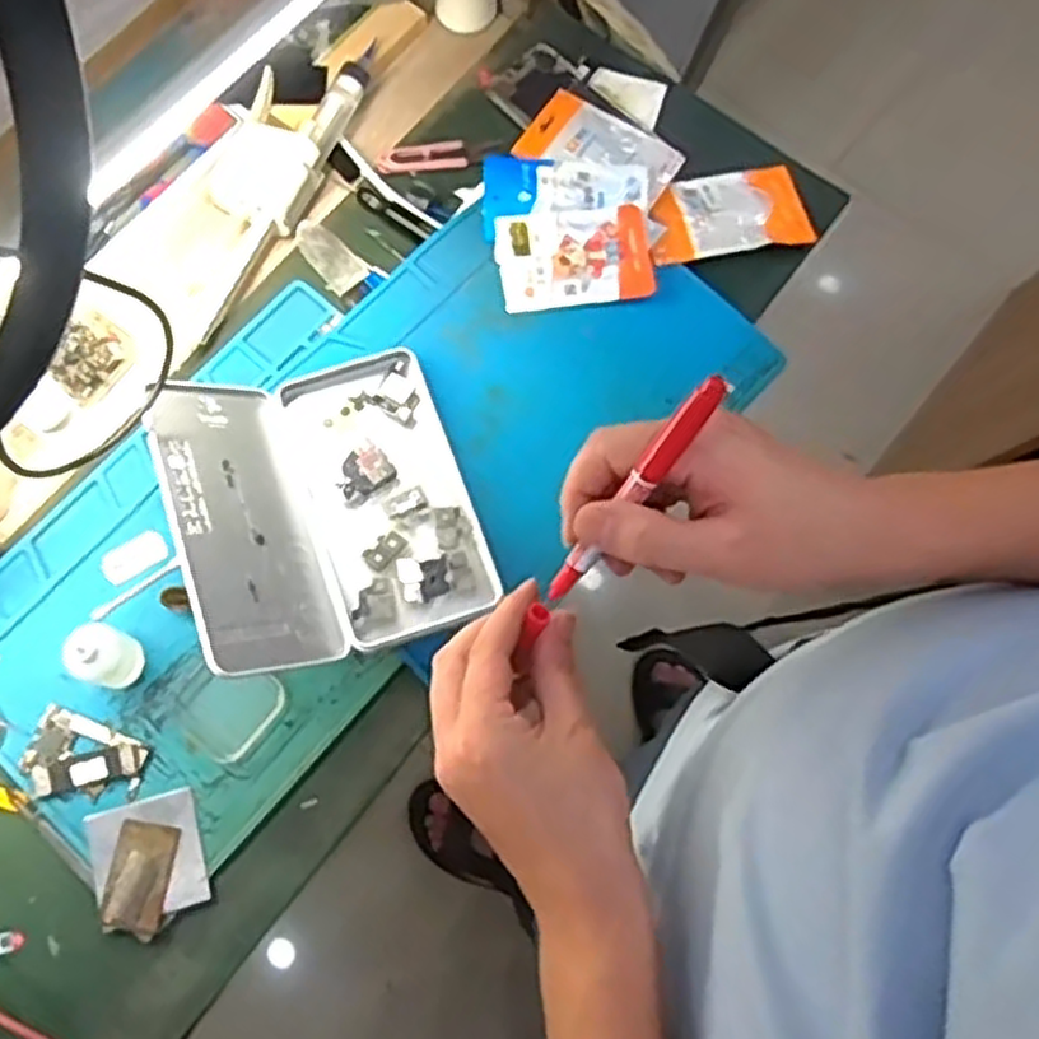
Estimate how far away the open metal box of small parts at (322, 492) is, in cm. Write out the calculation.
Endpoints: (301, 378), (372, 652)
True size ~ 18.3 cm
Apparent size = sqrt((372 - 301)**2 + (652 - 378)**2) = 283 px
Focal length ~ 930 px
Distance from the camera = focal length * true size / apparent size = 930 * 18.3 / 283 = 60.1 cm
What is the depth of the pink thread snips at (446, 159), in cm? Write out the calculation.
Endpoints: (376, 163), (501, 150)
True size ~ 9.8 cm
Apparent size = sqrt((501 - 376)**2 + (163 - 150)**2) = 126 px
Distance from the camera = focal length * true size / apparent size = 930 * 9.8 / 126 = 72.3 cm
